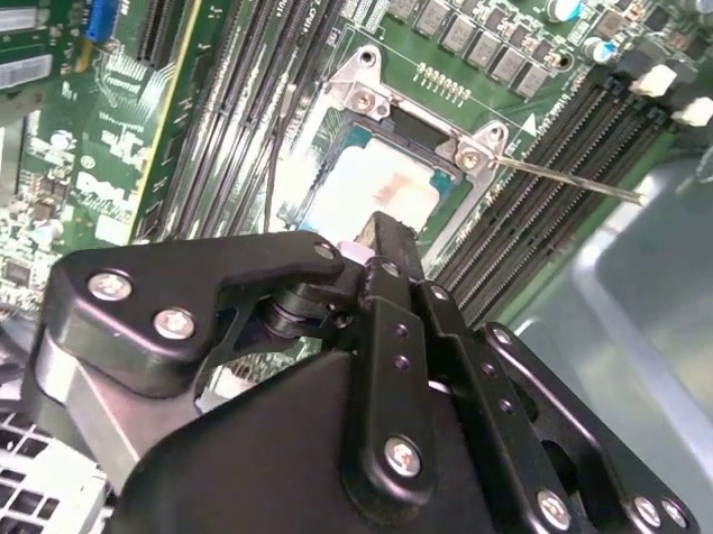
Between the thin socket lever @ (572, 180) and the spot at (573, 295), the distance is 5 centimetres.
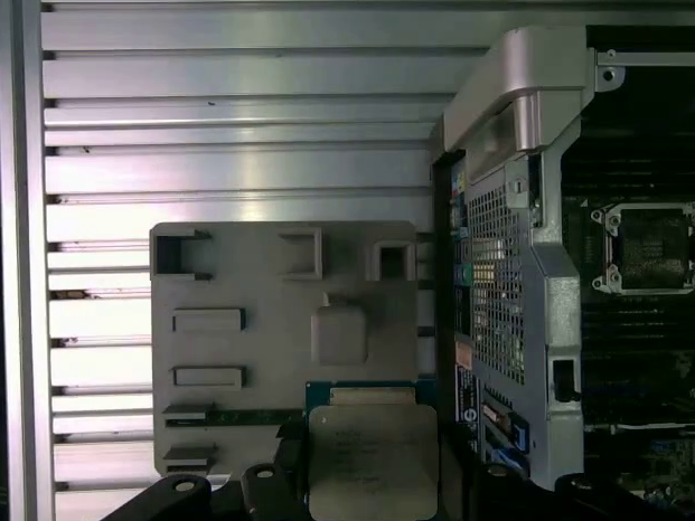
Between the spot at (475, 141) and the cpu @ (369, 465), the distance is 23 centimetres.
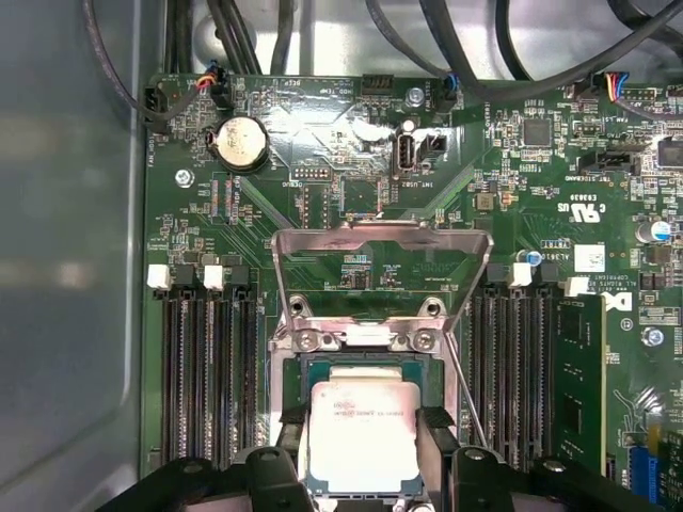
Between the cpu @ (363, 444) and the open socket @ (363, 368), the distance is 3 centimetres.
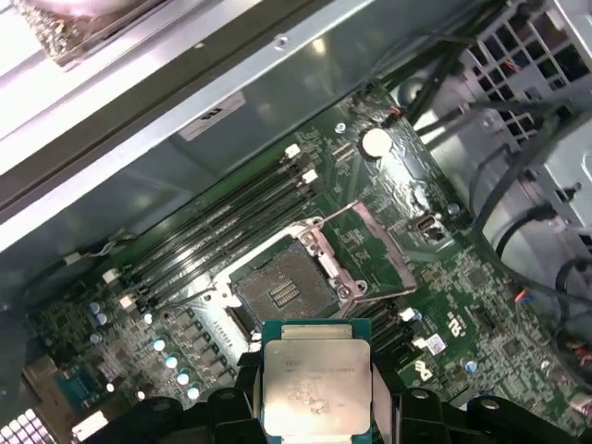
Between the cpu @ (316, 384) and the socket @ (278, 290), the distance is 12 centimetres.
